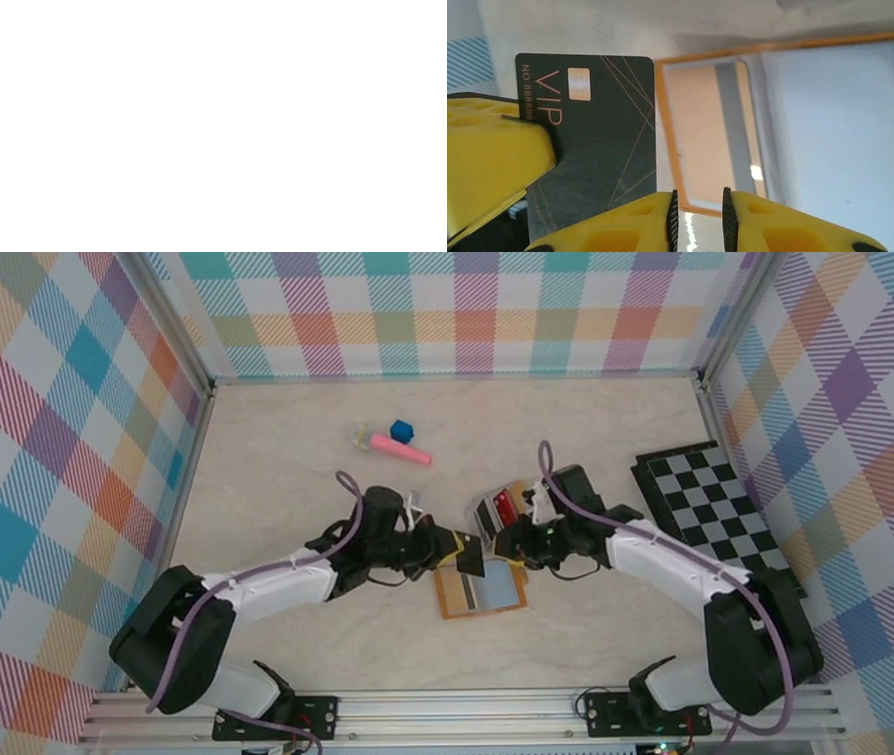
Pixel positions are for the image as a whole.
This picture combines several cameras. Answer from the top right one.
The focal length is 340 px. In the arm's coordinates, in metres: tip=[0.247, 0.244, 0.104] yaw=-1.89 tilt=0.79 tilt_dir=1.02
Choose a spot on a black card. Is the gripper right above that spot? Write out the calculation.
Black card: at (597, 124)
Spot straight below the gripper: (837, 115)
Error right in the picture: about -0.045 m
Error up in the picture: about 0.014 m (as if seen from straight overhead; perspective puts the point's pixel below the landing spot)
Picture right, in the arm's axes = (cos(yaw), sin(yaw)) = (cos(-1.89), sin(-1.89)) = (-0.314, -0.949)
Picture up, in the arm's axes = (-sin(yaw), cos(yaw)) = (0.949, -0.314)
Move = error right * picture right + error up * picture up = -0.045 * (-0.314, -0.949) + 0.014 * (0.949, -0.314) = (0.027, 0.038) m
New position = tip + move = (0.247, 0.244) + (0.027, 0.038) = (0.274, 0.282) m
Distance to move = sqrt(0.027^2 + 0.038^2) = 0.047 m
Lined up (within 0.02 m)? 0.047 >= 0.02, so no
